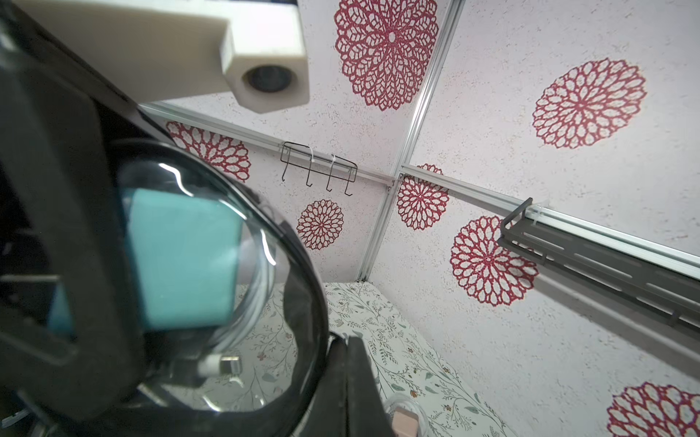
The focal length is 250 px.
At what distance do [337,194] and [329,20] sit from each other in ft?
1.45

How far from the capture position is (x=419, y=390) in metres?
0.53

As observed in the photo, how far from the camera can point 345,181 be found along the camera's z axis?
0.81 metres

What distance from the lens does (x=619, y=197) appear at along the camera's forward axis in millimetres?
450

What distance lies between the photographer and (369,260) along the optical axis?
96.2 cm

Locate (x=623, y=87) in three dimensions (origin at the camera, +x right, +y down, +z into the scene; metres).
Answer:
(0.524, -0.224, 0.461)

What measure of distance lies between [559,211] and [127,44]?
684 millimetres

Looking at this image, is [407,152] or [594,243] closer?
[594,243]

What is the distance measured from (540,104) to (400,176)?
1.386ft

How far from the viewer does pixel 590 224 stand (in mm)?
457

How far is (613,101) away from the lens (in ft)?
1.54

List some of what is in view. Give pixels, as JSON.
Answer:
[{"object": "teal charger", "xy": [182, 265]}]

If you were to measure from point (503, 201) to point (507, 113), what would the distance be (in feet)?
0.72

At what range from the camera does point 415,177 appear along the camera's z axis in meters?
0.83

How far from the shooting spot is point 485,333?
0.61 m

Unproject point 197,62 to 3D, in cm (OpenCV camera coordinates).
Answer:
(-5.8, -5.5, 9.5)

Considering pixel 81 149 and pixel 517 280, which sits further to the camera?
pixel 517 280

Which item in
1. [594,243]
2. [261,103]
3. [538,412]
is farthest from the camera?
[538,412]
